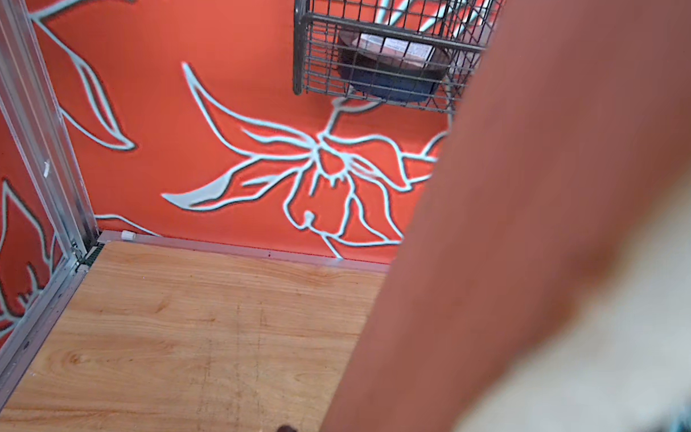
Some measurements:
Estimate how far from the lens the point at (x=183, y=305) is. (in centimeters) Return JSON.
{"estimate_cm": 42}

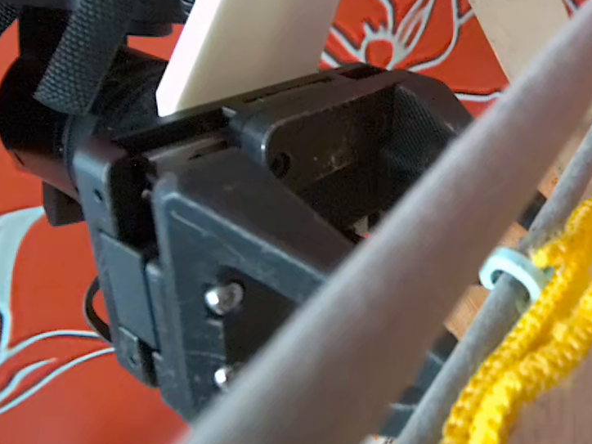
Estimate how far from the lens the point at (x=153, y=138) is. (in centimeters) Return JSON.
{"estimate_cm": 15}

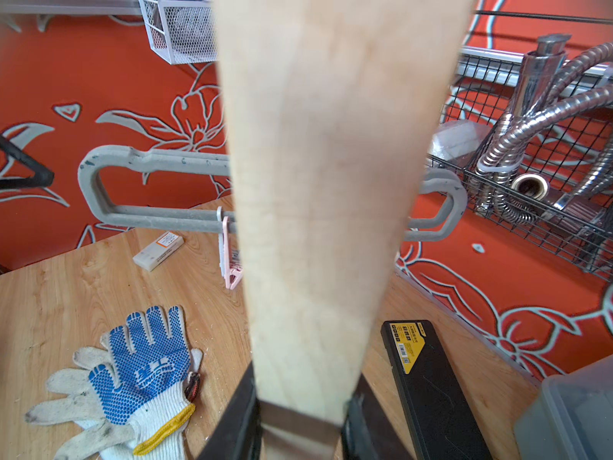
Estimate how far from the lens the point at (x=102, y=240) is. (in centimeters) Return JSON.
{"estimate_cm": 61}

